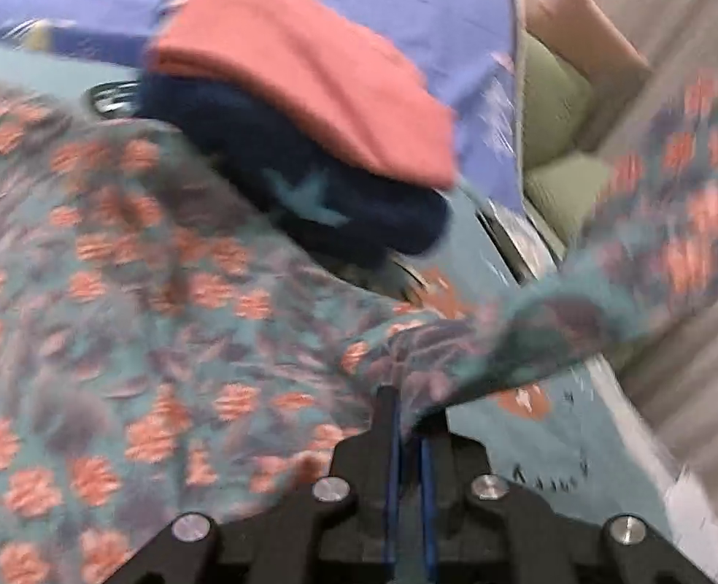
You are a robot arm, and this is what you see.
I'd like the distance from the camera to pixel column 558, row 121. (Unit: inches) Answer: 45 in
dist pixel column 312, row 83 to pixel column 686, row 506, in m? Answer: 0.55 m
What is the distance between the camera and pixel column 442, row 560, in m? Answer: 0.06 m
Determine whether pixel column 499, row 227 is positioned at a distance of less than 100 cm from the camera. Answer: yes
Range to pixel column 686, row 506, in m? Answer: 0.36 m
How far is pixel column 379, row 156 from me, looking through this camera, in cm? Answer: 24 cm
